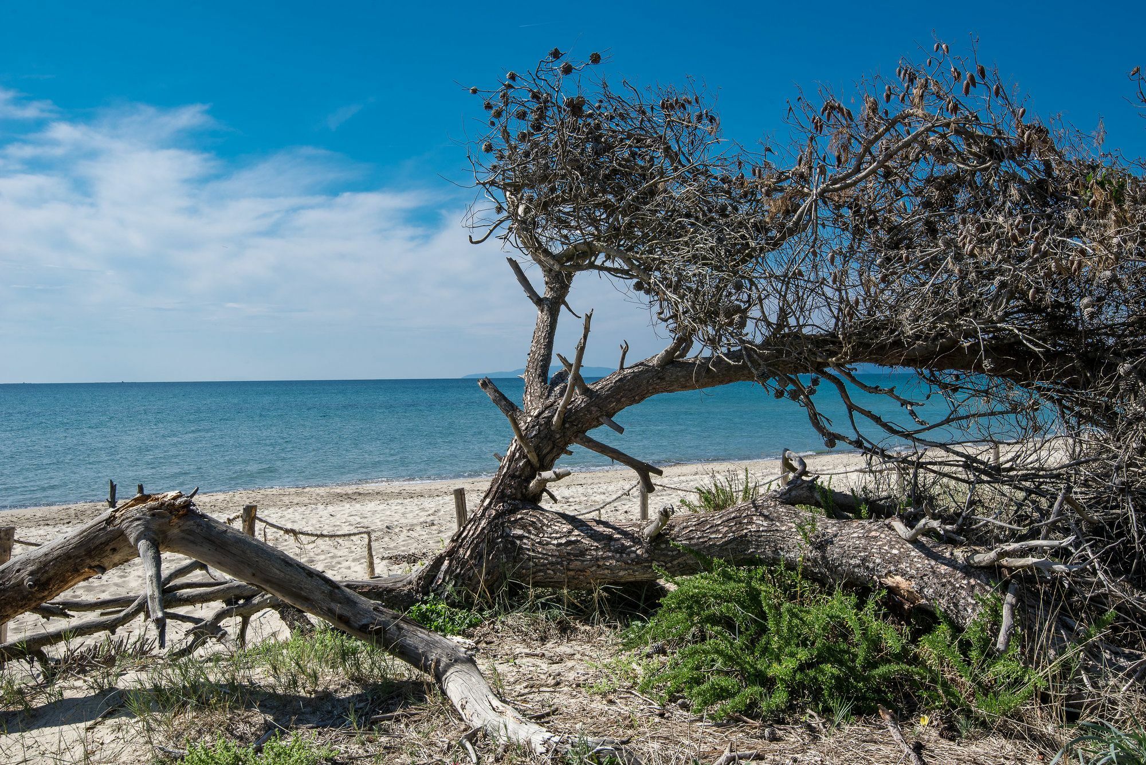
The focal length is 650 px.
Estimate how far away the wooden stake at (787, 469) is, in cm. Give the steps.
Opposite edges: (785, 447), (785, 485)
Real size ≈ 34.0 cm
Size in the image = 485 - 447 = 38 px
Depth = focal length * real size / size in the image = 650 * 34.0 / 38 = 581.6 cm
